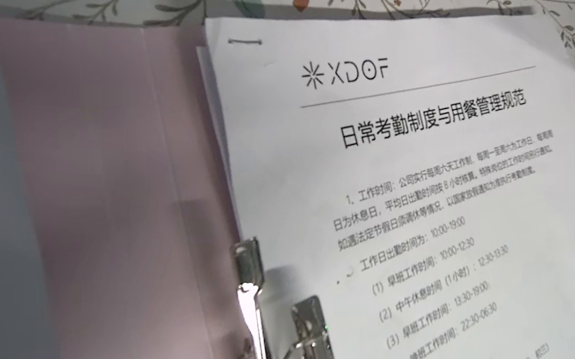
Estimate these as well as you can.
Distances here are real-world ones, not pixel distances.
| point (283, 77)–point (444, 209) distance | 9 cm. |
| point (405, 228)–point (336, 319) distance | 4 cm. |
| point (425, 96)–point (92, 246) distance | 14 cm. |
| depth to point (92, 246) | 15 cm. |
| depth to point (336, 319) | 17 cm. |
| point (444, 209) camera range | 19 cm. |
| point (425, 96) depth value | 20 cm. |
